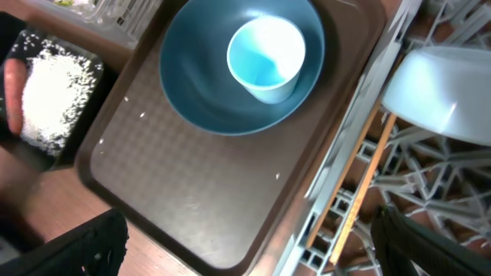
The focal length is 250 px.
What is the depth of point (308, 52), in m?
0.301
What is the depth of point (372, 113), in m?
0.212
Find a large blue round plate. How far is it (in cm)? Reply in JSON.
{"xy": [209, 98], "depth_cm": 34.1}
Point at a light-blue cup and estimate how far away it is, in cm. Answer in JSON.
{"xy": [266, 45], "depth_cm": 28.3}
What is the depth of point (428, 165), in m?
0.263
